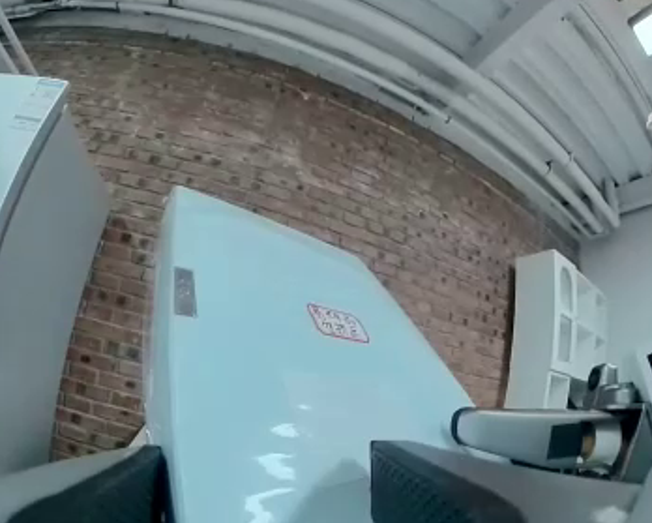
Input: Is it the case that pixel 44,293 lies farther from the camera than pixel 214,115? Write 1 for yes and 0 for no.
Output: 0
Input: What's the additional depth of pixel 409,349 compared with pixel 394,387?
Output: 30 millimeters
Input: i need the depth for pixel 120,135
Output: 957 millimeters
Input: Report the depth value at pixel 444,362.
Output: 1346 millimeters
